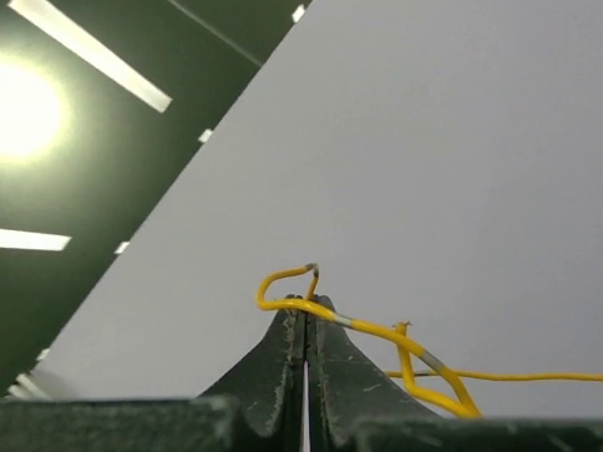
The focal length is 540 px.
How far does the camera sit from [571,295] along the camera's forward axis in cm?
66.5

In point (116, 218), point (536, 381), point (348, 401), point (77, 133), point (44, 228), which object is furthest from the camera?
point (116, 218)

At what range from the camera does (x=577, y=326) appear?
66.2 cm

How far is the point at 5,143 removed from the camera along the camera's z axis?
55.27 inches

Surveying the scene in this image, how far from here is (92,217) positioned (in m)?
1.796

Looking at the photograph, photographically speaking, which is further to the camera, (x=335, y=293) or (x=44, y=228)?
(x=44, y=228)

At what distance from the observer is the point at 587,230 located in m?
0.665

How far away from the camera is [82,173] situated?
165.3 centimetres

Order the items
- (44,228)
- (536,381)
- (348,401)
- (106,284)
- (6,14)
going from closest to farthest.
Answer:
(348,401)
(536,381)
(106,284)
(6,14)
(44,228)

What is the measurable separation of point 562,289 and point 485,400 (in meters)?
0.171

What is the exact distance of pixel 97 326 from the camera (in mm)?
756

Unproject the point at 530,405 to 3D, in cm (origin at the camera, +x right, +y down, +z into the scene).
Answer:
(29.0, 22.8, 67.1)

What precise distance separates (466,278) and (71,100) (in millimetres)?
1219

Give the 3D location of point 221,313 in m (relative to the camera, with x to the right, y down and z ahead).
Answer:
(-0.109, 0.119, 0.732)

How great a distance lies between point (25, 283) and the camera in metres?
1.704

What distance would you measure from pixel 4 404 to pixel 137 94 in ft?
5.591

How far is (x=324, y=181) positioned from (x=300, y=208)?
48 millimetres

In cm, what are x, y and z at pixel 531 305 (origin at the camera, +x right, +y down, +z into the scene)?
(29.0, 10.1, 67.2)

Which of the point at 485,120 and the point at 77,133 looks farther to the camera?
the point at 77,133

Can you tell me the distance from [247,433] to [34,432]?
0.049 ft

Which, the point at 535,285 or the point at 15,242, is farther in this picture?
the point at 15,242

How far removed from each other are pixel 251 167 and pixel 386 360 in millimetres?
313

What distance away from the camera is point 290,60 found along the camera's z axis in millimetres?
733
